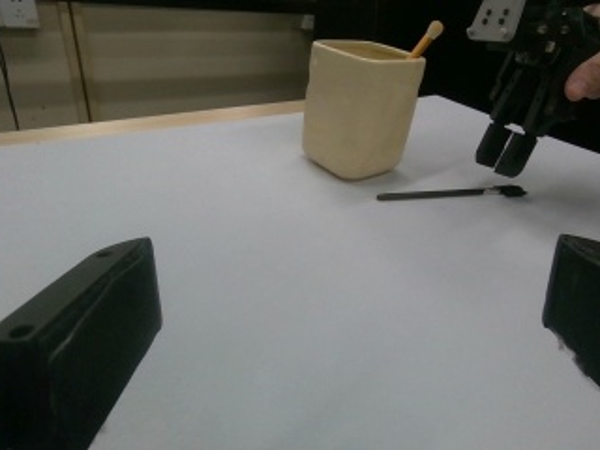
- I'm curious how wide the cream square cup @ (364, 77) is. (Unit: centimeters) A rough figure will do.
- approx. 10 cm
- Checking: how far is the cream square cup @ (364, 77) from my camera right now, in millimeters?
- approx. 328 mm
